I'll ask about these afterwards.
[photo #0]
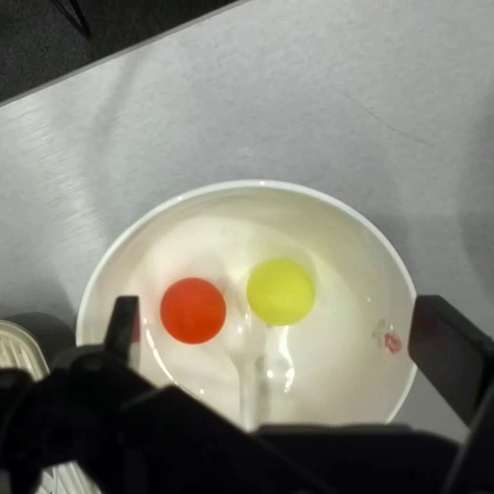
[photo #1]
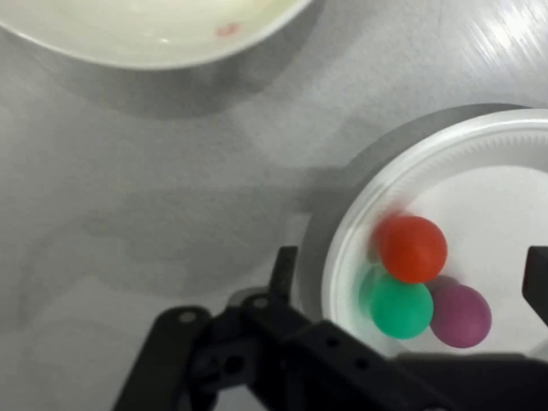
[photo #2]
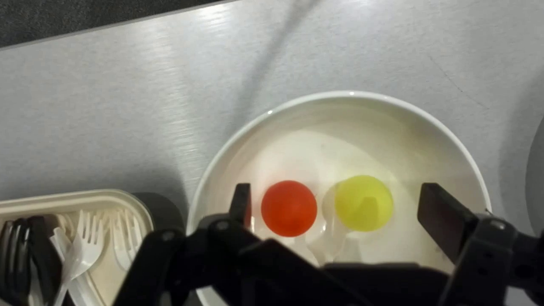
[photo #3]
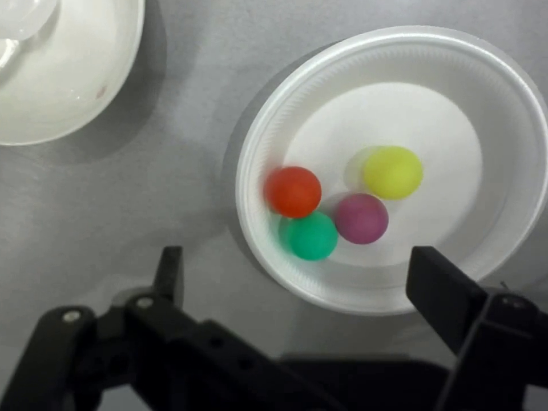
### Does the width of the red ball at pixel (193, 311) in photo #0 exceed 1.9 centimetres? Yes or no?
Yes

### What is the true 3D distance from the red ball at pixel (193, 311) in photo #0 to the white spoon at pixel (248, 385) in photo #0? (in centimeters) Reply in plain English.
Straight-line distance, the red ball at pixel (193, 311) in photo #0 to the white spoon at pixel (248, 385) in photo #0: 6.0 centimetres.

